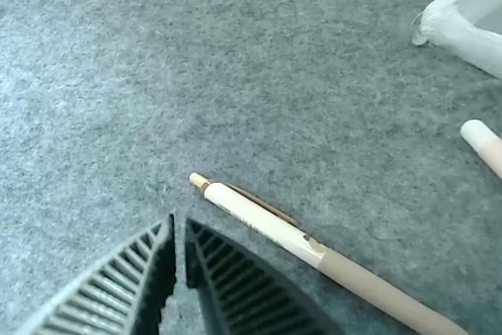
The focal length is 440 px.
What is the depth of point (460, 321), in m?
0.164
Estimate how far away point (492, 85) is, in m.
0.207
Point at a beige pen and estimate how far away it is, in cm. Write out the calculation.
Pixel: (329, 265)
Endpoints: (332, 280), (346, 257)
Size in pixels = sqrt((346 - 332)**2 + (280 - 257)**2) = 27 px
Physical size ~ 1.0 cm
Distance from the camera = focal length * physical size / size in pixels = 440 * 1.0 / 27 = 16.3 cm
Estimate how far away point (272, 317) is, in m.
0.088
